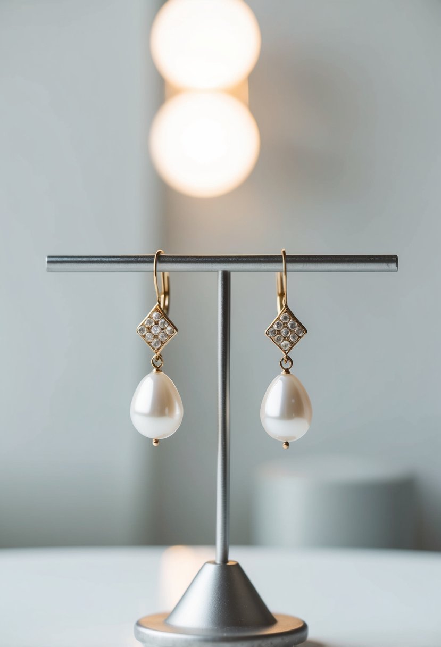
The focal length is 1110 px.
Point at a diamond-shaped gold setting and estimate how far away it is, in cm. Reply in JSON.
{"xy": [285, 330], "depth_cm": 21.6}
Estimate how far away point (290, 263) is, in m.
0.22
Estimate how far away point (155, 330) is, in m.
0.22
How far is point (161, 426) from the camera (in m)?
0.21
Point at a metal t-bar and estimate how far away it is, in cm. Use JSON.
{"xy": [222, 261], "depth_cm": 21.7}
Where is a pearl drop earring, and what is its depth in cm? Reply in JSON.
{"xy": [285, 385], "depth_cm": 21.3}
